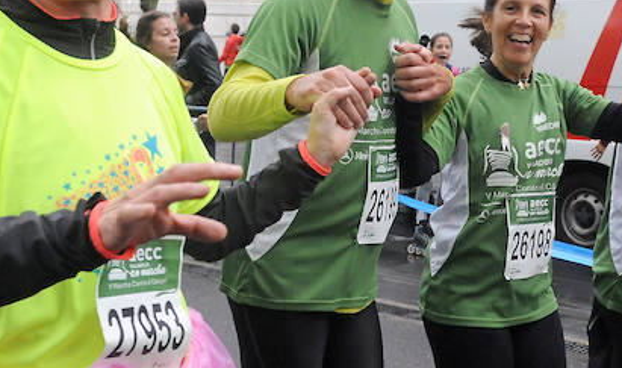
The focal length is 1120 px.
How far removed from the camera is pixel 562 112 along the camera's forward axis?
3388 mm

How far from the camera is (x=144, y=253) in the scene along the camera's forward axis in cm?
187

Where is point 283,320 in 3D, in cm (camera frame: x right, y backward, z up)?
(-7, -296, -36)

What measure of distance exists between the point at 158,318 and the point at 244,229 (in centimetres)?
26

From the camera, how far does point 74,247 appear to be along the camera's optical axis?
148 centimetres

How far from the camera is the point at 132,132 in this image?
1.87m

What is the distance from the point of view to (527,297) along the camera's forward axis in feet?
10.5

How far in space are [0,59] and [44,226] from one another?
0.39 m

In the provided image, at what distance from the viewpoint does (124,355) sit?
5.94 ft

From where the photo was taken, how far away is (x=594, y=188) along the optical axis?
31.4 ft

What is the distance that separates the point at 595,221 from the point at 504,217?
6.63 metres

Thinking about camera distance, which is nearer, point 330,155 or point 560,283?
point 330,155

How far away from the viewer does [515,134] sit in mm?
3212

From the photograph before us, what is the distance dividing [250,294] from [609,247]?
1305 mm

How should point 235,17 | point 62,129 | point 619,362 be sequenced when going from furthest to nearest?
point 235,17
point 619,362
point 62,129

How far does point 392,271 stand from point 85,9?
700cm

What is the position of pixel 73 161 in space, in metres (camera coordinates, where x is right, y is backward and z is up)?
(-0.37, -1.78, 0.03)

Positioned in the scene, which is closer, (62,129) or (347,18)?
(62,129)

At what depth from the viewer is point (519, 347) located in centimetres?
320

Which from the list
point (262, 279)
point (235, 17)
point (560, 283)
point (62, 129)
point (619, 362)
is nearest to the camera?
point (62, 129)

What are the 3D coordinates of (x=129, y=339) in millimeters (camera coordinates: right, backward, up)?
(-287, -1800, -248)

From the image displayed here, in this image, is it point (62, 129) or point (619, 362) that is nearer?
point (62, 129)

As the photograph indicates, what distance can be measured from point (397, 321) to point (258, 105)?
182 inches
